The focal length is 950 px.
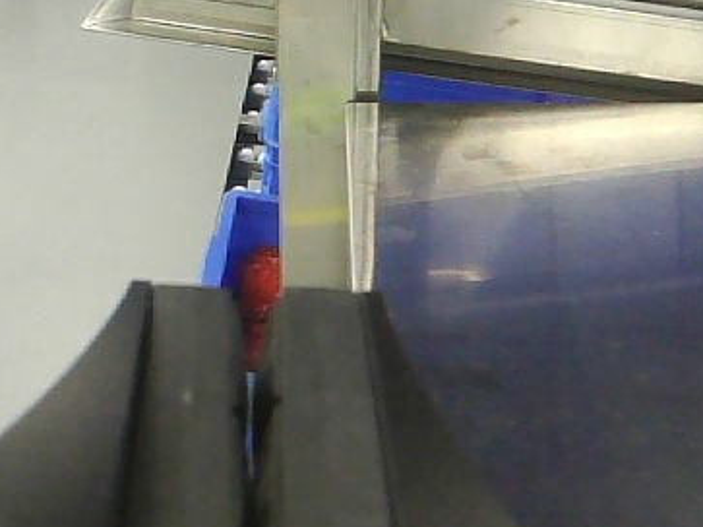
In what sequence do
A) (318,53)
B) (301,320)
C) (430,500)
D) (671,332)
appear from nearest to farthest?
(430,500) < (301,320) < (671,332) < (318,53)

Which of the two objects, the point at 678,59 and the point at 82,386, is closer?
the point at 82,386

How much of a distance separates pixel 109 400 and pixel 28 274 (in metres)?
1.743

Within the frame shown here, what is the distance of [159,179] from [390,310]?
1.855 metres

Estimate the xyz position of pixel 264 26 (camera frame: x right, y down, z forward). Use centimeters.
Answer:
(-5.6, -15.5, 61.1)

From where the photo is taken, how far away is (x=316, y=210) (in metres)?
0.571

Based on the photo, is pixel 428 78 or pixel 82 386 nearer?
pixel 82 386

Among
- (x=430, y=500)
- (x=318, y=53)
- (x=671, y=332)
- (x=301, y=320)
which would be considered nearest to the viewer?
(x=430, y=500)

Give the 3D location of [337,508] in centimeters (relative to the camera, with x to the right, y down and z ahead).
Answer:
(-0.1, 2.0, 8.1)

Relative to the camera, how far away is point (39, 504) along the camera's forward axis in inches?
2.86

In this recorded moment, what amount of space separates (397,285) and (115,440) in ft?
1.048

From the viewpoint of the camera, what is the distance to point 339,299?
0.362 feet

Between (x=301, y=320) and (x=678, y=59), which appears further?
(x=678, y=59)

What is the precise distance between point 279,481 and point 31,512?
0.021 meters

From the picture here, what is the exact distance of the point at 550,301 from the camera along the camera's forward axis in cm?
39.4

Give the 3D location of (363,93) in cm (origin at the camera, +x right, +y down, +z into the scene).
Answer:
(0.8, -10.3, 58.1)

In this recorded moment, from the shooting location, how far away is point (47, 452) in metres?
0.081

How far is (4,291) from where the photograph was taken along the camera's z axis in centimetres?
167.8

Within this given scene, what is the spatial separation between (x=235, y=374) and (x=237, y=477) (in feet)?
0.051

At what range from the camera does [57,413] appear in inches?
3.43

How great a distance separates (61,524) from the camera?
0.070 meters

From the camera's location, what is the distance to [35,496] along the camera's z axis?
7.4 centimetres
